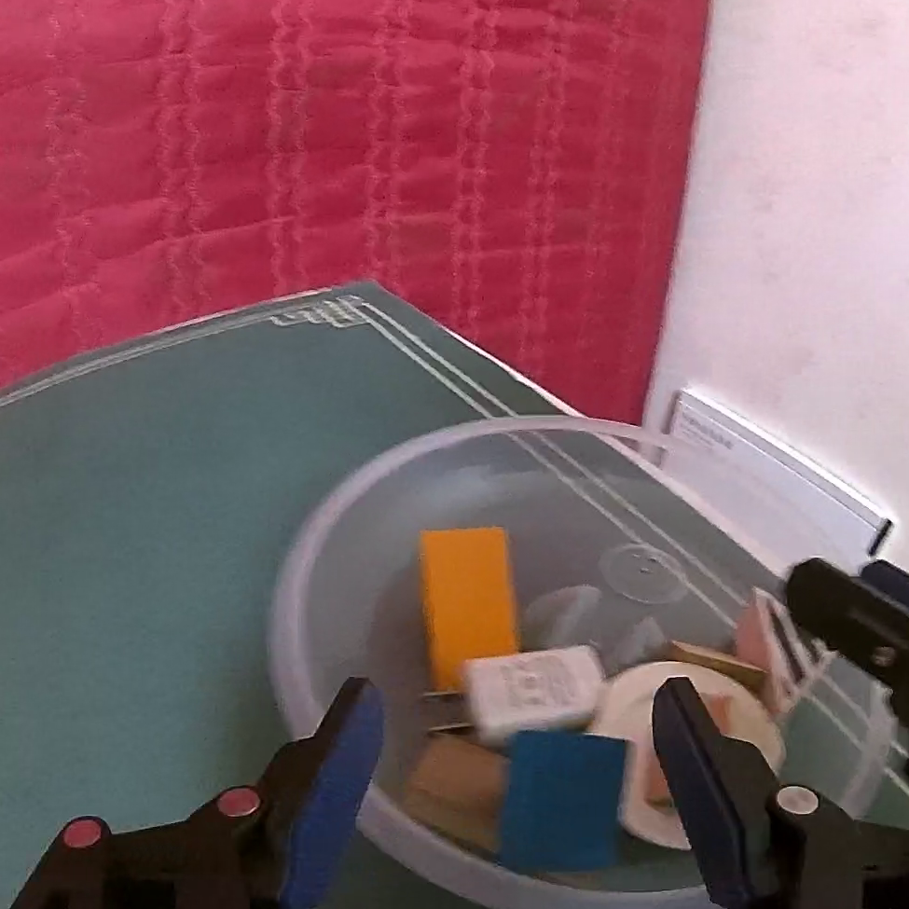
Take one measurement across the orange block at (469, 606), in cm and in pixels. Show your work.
Real size ~ 3.2 cm
Edge pixels: (424, 612), (515, 602)
Size in pixels = sqrt((515 - 424)**2 + (612 - 602)**2) = 92 px
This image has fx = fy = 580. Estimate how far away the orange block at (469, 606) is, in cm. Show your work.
Distance from the camera = focal length * real size / size in pixels = 580 * 3.2 / 92 = 20.2 cm
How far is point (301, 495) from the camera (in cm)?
26.9
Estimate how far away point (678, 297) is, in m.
0.835
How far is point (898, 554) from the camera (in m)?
0.696
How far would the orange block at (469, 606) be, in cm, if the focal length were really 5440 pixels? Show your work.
Distance from the camera = focal length * real size / size in pixels = 5440 * 3.2 / 92 = 189.2 cm
